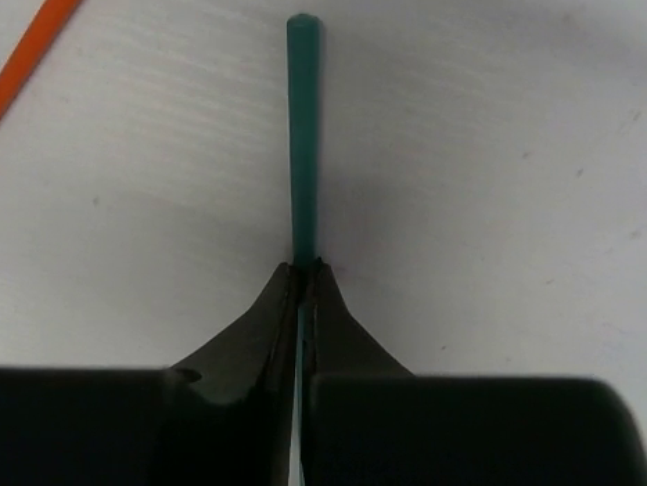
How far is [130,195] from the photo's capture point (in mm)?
143

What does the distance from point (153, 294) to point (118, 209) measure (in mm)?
28

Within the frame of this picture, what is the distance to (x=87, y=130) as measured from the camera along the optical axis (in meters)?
0.134

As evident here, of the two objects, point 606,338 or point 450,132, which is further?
point 606,338

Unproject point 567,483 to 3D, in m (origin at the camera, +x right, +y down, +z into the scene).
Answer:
(0.014, 0.013, 0.031)

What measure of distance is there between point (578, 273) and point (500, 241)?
0.076 ft

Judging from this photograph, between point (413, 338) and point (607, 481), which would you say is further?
point (413, 338)

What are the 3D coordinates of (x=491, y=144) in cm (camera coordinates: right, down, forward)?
(4.0, -2.3, 12.7)

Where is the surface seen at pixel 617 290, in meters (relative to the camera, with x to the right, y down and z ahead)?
(0.079, 0.013, 0.144)

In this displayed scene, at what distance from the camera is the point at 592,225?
0.135m

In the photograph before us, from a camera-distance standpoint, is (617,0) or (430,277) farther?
(430,277)

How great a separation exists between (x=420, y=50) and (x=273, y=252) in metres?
0.064

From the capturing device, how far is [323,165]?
134mm

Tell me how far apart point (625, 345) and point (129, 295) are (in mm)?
143

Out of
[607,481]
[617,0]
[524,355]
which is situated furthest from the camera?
[524,355]

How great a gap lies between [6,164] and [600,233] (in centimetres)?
15.5

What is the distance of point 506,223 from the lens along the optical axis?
5.40 inches

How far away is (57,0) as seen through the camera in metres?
0.117

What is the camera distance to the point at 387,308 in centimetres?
15.3

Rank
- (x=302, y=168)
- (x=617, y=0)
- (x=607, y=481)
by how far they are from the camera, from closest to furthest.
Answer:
(x=607, y=481), (x=617, y=0), (x=302, y=168)

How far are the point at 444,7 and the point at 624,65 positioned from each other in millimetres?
42

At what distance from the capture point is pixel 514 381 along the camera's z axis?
0.113 ft

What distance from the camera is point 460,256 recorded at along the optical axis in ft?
0.470
